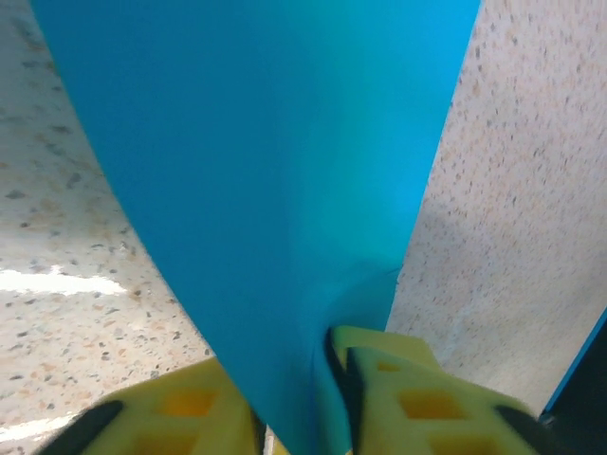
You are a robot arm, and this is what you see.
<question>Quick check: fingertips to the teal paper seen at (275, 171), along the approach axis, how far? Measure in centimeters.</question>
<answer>4.5</answer>
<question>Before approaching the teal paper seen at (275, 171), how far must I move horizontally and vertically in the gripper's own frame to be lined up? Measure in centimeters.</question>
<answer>left by 1.1, then up by 3.5</answer>
